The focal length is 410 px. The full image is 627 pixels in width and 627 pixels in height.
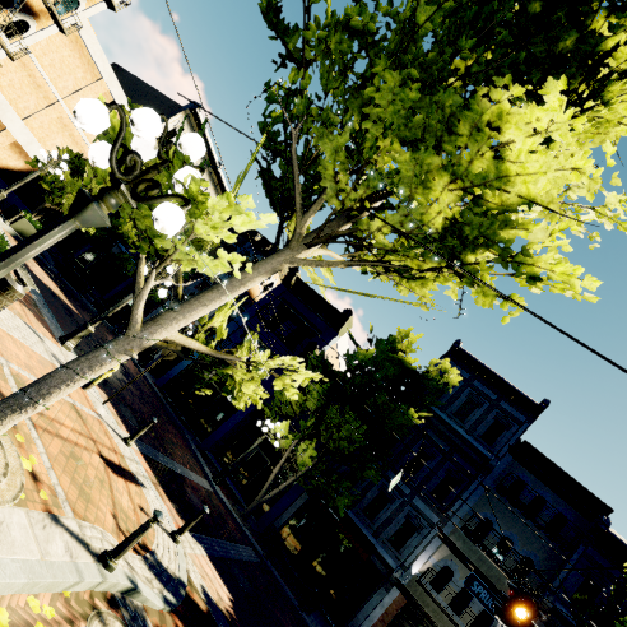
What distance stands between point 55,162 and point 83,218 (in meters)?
16.4

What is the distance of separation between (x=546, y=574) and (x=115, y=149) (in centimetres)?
2256

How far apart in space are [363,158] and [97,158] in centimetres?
267

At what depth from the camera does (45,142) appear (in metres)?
22.1

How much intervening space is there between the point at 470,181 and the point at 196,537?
1021 centimetres

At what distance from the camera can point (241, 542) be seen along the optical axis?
14.5m

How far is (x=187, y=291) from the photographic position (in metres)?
28.2

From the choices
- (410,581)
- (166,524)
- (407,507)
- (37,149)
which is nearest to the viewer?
(166,524)

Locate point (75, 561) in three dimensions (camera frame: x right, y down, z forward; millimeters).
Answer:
(-2784, 2879, 4724)

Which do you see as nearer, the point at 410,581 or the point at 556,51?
the point at 556,51

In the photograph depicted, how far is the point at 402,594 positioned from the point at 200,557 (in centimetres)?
1242

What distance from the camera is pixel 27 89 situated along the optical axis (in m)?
20.1

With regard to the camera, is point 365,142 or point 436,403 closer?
point 365,142

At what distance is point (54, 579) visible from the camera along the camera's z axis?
4156 millimetres

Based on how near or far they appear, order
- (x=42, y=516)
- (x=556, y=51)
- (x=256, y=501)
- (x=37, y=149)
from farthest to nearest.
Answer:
(x=37, y=149) → (x=256, y=501) → (x=42, y=516) → (x=556, y=51)

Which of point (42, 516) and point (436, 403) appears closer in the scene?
point (42, 516)

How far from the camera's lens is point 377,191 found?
16.7 feet

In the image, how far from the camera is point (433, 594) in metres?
18.2

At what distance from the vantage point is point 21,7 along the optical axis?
50.4 ft

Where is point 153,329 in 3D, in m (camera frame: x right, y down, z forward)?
(-1.91, 0.18, 4.75)

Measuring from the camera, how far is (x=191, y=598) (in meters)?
7.37

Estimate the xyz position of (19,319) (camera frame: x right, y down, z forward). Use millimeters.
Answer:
(-6843, 115, 9093)

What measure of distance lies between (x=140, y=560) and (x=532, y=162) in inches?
298
